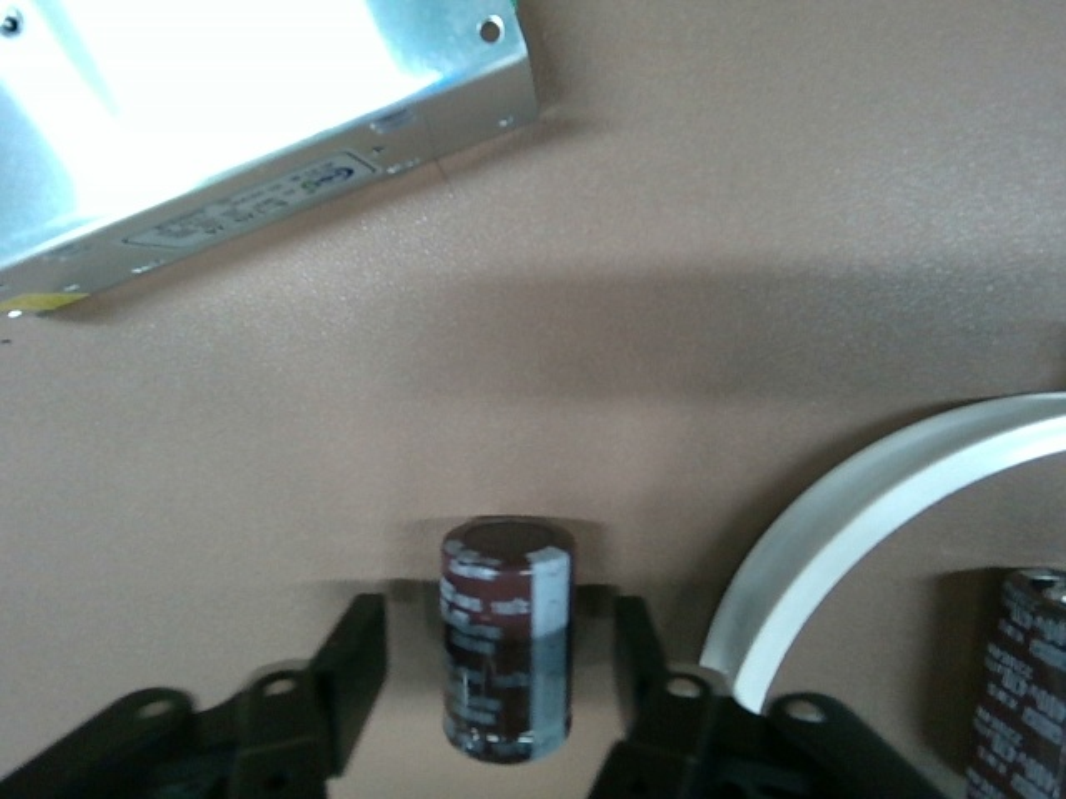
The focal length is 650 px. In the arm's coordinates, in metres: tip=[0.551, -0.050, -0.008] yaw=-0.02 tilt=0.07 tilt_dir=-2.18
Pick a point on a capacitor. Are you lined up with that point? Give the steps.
Capacitor: pixel (508, 658)
Going straight down, the gripper lands at: (497, 650)
Offset right in the picture ≈ 0.006 m
Offset up in the picture ≈ 0.017 m
Picture right, in the arm's axes = (cos(yaw), sin(yaw)) = (cos(-0.02), sin(-0.02)) = (1.000, -0.020)
Picture up, in the arm's axes = (-sin(yaw), cos(yaw)) = (0.020, 1.000)
Move = offset right * picture right + offset up * picture up = 0.006 * (1.000, -0.020) + 0.017 * (0.020, 1.000) = (0.006, 0.017) m
Goal = tip + move = (0.551, -0.050) + (0.006, 0.017) = (0.557, -0.033) m
Length of the move = sqrt(0.006^2 + 0.017^2) = 0.018 m
Lined up (within 0.02 m)? 0.018 < 0.02, so yes
